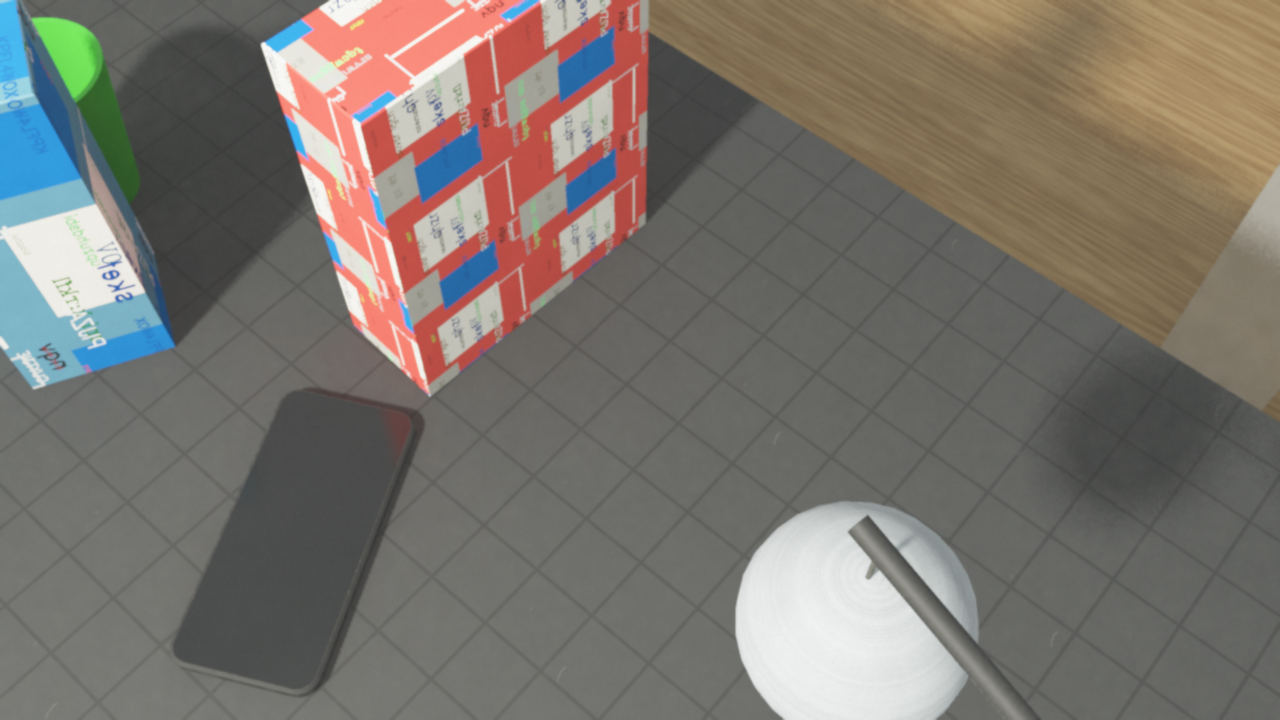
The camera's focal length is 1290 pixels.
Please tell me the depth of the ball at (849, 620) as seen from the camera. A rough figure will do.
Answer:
It's roughly 33 cm from the lens.
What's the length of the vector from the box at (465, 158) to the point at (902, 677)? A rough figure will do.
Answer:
My estimate is 33 cm.
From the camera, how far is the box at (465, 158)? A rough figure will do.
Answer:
Roughly 57 cm.
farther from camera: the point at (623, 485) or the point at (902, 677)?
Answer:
That's the point at (623, 485).
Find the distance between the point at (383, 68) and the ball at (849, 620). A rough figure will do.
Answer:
~31 cm
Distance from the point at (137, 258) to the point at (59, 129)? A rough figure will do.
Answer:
Estimated: 11 cm.
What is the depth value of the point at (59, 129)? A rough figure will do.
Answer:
Looks like 56 cm.
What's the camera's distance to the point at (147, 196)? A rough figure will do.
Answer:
75 cm or so.
